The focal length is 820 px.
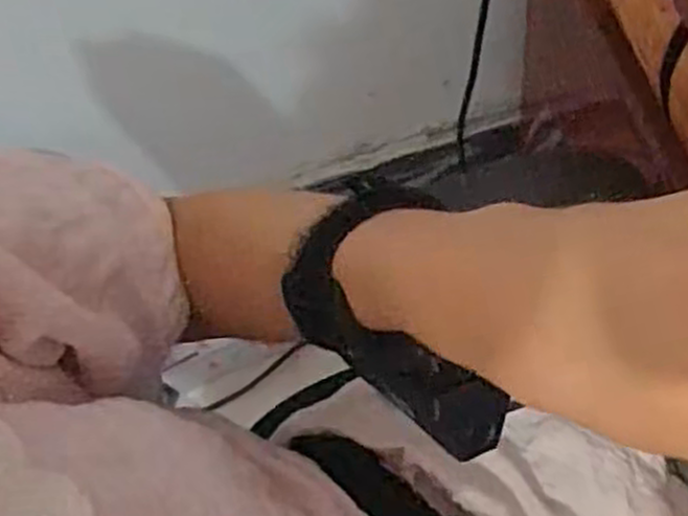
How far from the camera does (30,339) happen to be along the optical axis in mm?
292

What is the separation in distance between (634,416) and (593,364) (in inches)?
0.61

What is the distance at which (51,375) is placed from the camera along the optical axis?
320 mm

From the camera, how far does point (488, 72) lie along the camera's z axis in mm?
838

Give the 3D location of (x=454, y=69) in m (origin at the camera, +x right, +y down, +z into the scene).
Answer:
(0.141, -0.237, 1.003)

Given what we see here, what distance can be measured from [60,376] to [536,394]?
19.5 cm

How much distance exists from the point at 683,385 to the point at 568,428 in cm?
29.4

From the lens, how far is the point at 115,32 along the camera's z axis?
0.90 metres

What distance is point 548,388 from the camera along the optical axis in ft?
0.60

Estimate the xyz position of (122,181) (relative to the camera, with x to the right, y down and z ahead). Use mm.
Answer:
(-88, -34, 363)

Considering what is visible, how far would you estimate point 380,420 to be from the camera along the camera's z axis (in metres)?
0.45

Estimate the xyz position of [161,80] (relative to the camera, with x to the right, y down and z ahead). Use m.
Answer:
(-0.194, -0.201, 0.947)

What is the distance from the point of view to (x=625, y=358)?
0.532 feet

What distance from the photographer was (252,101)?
38.96 inches

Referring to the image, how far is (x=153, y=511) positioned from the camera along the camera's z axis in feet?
0.90
